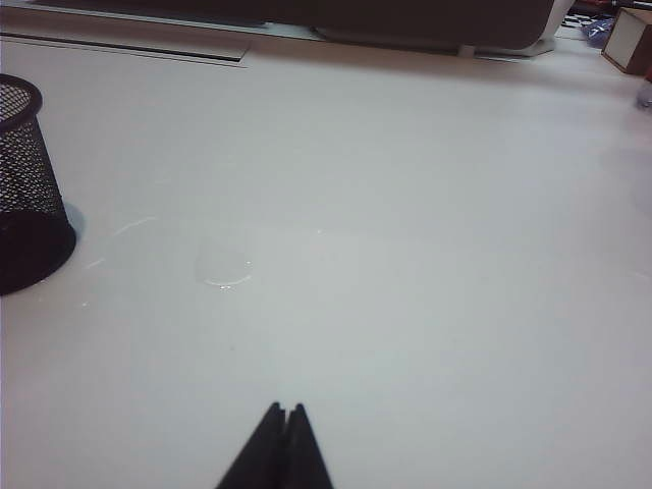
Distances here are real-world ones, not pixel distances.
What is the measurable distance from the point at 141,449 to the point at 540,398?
198 millimetres

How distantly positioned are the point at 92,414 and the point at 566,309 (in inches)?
11.01

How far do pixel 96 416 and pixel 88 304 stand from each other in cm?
7.5

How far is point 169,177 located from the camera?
379 millimetres

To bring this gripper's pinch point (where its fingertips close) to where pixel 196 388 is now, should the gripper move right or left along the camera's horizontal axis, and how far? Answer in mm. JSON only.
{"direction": "left", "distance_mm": 59}

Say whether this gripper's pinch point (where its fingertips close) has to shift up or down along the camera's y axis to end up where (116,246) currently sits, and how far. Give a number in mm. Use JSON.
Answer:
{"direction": "up", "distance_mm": 35}

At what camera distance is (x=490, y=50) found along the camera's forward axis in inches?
29.93

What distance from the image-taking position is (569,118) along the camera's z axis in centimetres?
56.7

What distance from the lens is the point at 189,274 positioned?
0.29m

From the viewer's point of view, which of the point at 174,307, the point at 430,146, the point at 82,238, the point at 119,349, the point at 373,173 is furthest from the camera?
the point at 430,146

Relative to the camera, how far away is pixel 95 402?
8.67 inches

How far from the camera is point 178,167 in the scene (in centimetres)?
39.2

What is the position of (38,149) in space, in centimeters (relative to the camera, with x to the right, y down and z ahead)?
(-15.9, -5.1, 25.2)

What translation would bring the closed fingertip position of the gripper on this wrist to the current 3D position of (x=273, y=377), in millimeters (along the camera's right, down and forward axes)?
(-21, 32, 144)

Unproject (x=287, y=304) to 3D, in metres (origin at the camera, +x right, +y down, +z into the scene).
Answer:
(-0.027, 0.037, 0.281)

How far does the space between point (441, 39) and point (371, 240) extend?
0.48 metres

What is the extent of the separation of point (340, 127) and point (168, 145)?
17.3 cm

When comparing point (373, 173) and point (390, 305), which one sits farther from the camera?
point (373, 173)

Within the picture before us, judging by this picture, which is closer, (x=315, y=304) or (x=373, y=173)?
(x=315, y=304)

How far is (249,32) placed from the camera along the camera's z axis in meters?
0.72

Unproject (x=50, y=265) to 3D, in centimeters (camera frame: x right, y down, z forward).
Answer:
(-16.9, 1.3, 28.1)

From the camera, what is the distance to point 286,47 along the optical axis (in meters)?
0.68

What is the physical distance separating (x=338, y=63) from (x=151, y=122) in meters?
0.30

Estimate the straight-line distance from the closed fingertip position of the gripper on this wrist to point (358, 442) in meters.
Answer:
0.14

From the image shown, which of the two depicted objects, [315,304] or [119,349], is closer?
[119,349]

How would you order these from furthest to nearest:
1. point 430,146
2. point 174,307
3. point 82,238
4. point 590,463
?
point 430,146 → point 82,238 → point 174,307 → point 590,463

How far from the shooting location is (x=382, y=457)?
0.21 meters
